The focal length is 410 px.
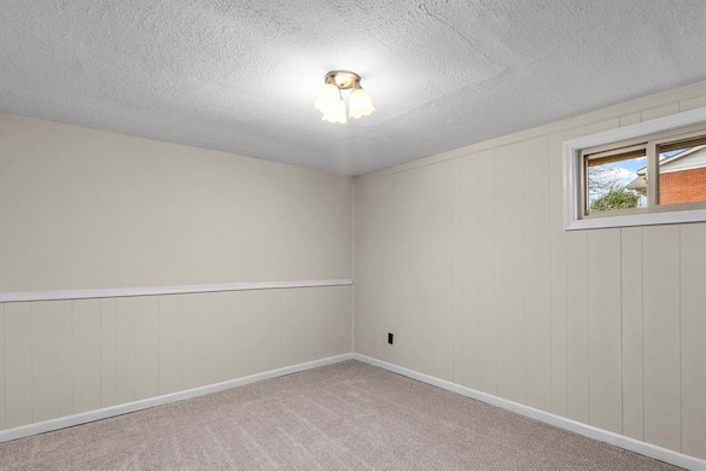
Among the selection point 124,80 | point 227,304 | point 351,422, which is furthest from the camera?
point 227,304

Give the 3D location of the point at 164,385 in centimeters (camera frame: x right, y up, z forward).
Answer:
(-160, -128, 344)

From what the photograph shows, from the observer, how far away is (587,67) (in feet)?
7.29

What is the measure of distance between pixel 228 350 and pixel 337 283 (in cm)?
144

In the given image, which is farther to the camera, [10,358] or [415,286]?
[415,286]

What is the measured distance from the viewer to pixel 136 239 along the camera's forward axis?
337 cm

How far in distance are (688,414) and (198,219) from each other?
3.83 metres

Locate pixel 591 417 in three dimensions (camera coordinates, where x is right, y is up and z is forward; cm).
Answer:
(165, -126, 280)

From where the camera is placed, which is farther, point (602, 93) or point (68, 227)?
point (68, 227)

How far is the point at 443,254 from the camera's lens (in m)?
3.86

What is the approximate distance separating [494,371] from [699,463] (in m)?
1.36

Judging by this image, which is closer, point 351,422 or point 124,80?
point 124,80

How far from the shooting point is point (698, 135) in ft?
8.17

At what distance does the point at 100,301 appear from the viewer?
3176 mm

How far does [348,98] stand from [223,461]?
2.38m

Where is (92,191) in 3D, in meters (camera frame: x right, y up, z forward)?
(-2.02, 0.34, 3.18)

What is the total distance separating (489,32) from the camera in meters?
1.90

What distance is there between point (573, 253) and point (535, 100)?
111 cm

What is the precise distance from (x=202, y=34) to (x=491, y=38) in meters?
1.35

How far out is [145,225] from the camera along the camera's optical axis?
3.42 metres

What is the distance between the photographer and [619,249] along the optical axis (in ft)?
8.91

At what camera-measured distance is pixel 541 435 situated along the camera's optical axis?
2.81 m

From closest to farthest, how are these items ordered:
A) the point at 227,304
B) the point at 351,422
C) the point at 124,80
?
the point at 124,80
the point at 351,422
the point at 227,304
